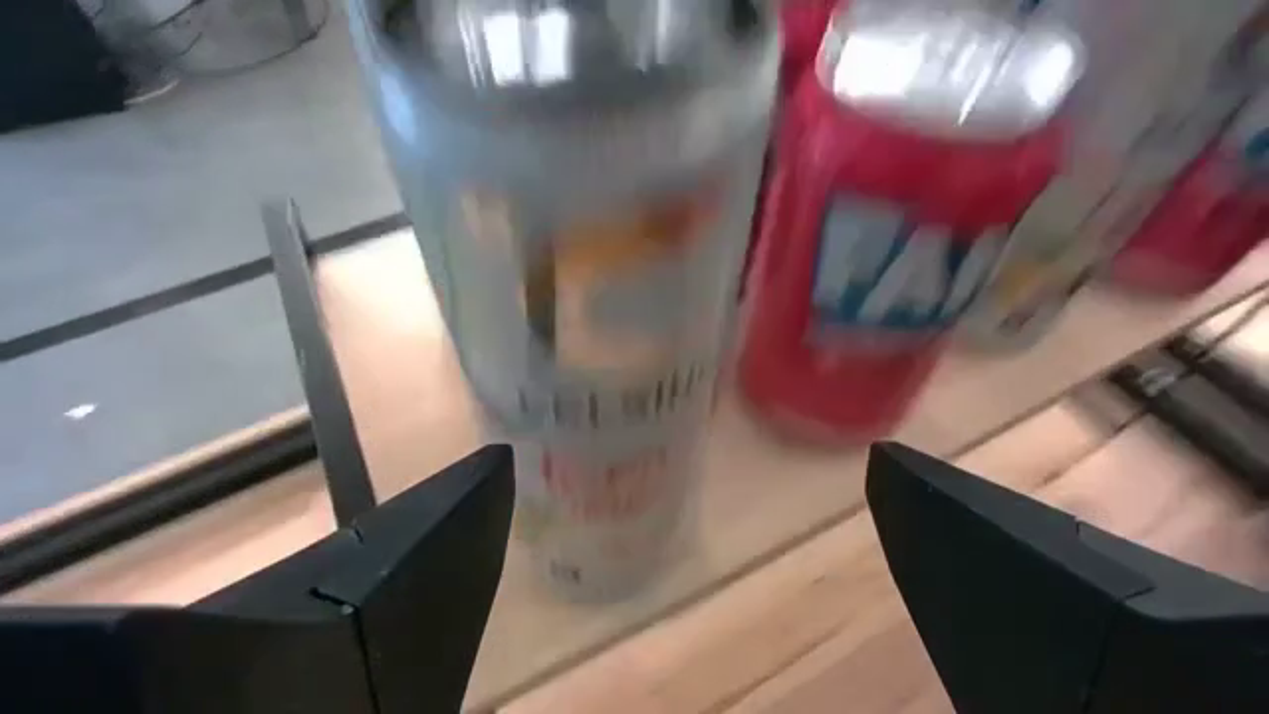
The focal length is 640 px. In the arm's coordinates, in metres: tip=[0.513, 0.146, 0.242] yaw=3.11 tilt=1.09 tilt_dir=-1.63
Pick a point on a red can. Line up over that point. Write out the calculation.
Red can: at (893, 238)
Spot straight below the gripper: below the picture
Offset right in the picture ≈ 0.046 m
Offset up in the picture ≈ 0.057 m
Picture right, in the arm's axes = (cos(yaw), sin(yaw)) = (cos(3.11), sin(3.11)) = (-1.000, 0.032)
Picture up, in the arm's axes = (-sin(yaw), cos(yaw)) = (-0.032, -1.000)
Move = offset right * picture right + offset up * picture up = 0.046 * (-1.000, 0.032) + 0.057 * (-0.032, -1.000) = (-0.048, -0.056) m
Target = tip + move = (0.513, 0.146) + (-0.048, -0.056) = (0.465, 0.090) m
Distance to move = sqrt((-0.048)^2 + (-0.056)^2) = 0.074 m
Lined up before the move (within 0.02 m)? 0.074 >= 0.02, so no
